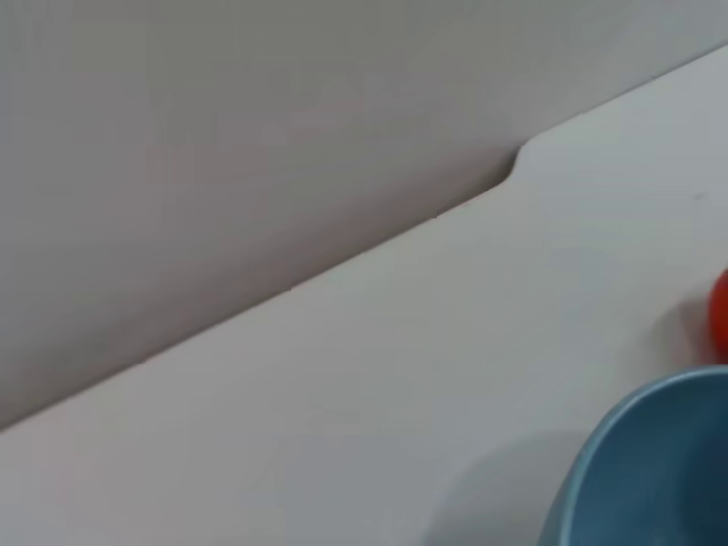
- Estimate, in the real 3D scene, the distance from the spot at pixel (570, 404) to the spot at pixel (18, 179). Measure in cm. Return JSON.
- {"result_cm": 23.6}
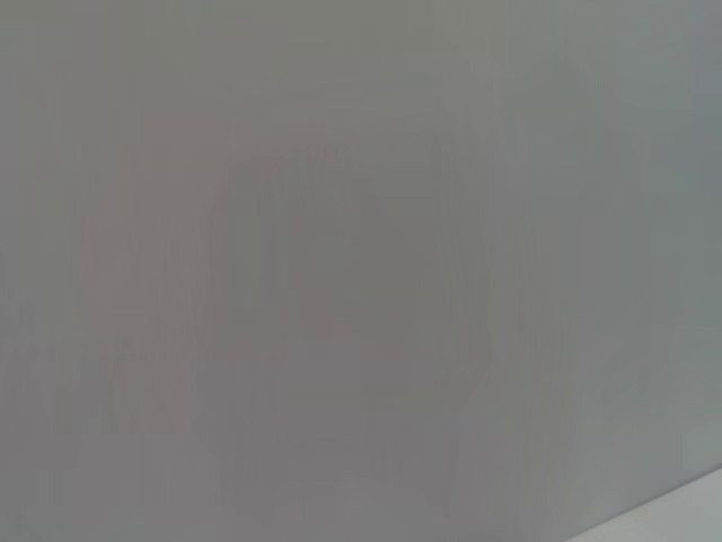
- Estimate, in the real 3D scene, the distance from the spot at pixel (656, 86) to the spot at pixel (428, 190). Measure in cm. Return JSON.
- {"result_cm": 26.5}
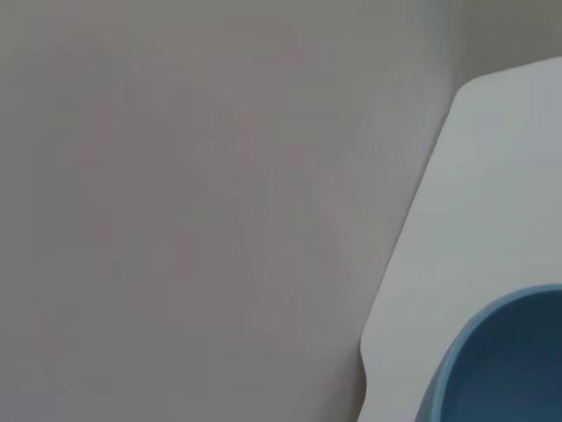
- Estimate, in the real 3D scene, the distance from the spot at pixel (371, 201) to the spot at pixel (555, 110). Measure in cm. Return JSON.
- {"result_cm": 21.7}
